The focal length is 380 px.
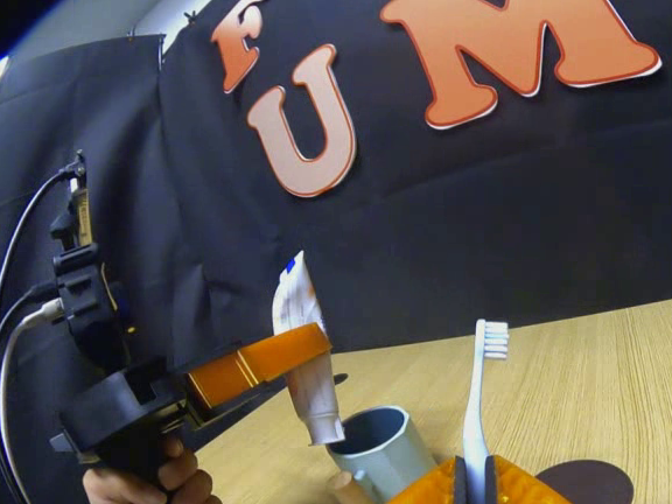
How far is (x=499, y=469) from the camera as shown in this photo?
0.358 feet

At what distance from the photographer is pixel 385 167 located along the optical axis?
665mm

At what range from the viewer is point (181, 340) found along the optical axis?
0.974 metres

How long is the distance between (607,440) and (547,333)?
0.307 m

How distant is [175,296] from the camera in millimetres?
998

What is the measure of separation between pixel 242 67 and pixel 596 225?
934mm

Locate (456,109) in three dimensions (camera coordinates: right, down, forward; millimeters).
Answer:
(173, -266, 543)

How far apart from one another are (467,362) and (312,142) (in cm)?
57.7

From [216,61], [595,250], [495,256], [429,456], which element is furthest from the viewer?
[216,61]

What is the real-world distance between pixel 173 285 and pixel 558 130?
3.289 feet

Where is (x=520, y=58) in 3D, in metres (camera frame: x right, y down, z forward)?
(0.239, -0.344, 0.447)

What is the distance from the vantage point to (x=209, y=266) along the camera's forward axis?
41.04 inches

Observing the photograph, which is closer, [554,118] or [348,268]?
[554,118]

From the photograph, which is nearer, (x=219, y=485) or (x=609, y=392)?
(x=609, y=392)

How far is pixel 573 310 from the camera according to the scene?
0.526 metres

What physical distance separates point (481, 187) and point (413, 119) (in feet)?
0.589

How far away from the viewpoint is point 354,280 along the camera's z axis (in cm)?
80.6

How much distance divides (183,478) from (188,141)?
105.8 cm

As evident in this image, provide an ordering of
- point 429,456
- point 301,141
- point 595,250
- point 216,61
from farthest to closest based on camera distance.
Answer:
point 216,61 → point 301,141 → point 595,250 → point 429,456

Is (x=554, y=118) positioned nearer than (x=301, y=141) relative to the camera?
Yes

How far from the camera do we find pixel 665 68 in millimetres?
310

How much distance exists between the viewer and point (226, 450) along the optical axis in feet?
2.115

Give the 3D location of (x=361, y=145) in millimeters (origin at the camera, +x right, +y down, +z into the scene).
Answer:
(35, -227, 685)
